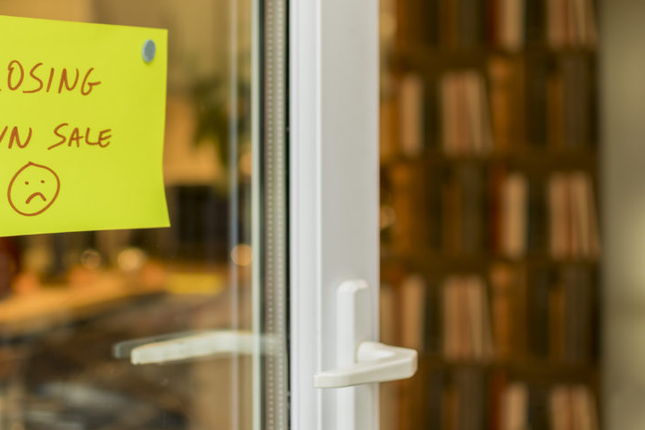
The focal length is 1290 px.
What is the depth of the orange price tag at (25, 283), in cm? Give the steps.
Edges: (13, 285), (40, 285)
True size ≈ 5.9 cm
Apparent size = 40 - 13 = 27 px
Distance from the camera = focal length × true size / apparent size = 1290 × 5.9 / 27 = 281.9 cm
